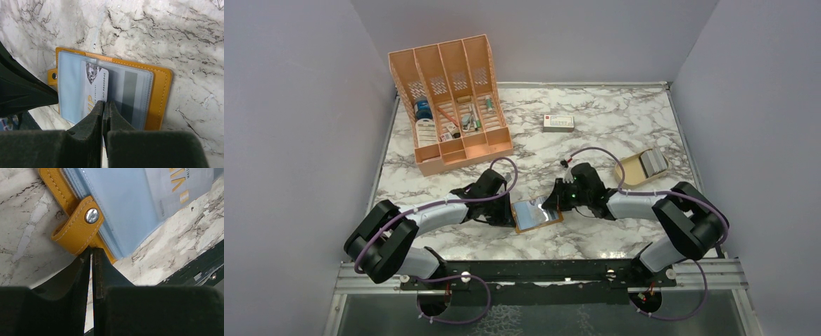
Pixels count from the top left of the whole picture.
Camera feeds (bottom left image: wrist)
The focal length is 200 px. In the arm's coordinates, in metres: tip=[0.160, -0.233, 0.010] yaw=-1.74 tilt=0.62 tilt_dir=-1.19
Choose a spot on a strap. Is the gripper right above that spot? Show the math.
Strap: pixel (81, 226)
Where the gripper would land: (90, 249)
Offset right in the image ≈ -0.013 m
Offset up in the image ≈ 0.033 m
Image right, in the arm's axes = (cos(yaw), sin(yaw)) = (cos(-1.74), sin(-1.74)) = (-0.168, -0.986)
Image up, in the arm's axes = (-sin(yaw), cos(yaw)) = (0.986, -0.168)
Move = offset right × image right + offset up × image up = -0.013 × (-0.168, -0.986) + 0.033 × (0.986, -0.168) = (0.035, 0.007) m
New position = tip + move = (0.160, -0.233) + (0.035, 0.007) = (0.195, -0.226) m
Distance to move = √(0.035² + 0.007²) = 0.036 m
Lined up (within 0.02 m)? 0.036 ≥ 0.02, so no
